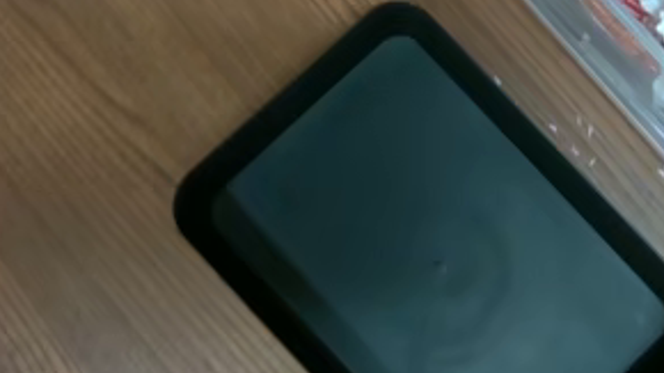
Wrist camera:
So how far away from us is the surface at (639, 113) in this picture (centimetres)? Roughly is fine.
44
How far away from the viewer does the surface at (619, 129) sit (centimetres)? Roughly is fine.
44
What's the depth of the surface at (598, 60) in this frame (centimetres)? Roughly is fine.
44
